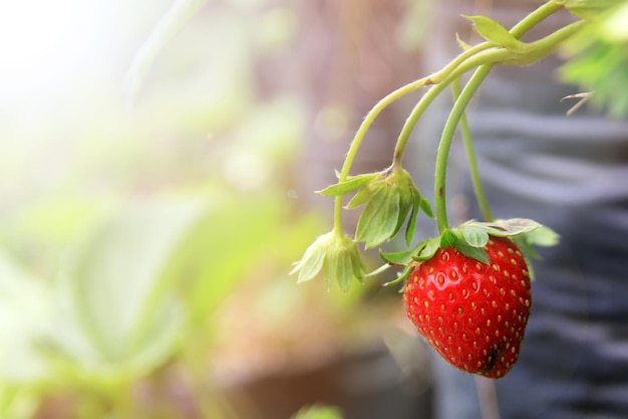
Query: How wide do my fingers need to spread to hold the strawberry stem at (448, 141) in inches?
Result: 0.1 inches
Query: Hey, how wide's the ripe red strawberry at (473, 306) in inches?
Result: 1.2 inches
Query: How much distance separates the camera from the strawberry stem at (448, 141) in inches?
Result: 9.6 inches
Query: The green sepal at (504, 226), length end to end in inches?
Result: 0.8 inches
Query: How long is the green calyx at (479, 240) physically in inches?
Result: 1.7 inches
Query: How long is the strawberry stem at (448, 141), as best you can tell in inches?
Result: 1.5 inches
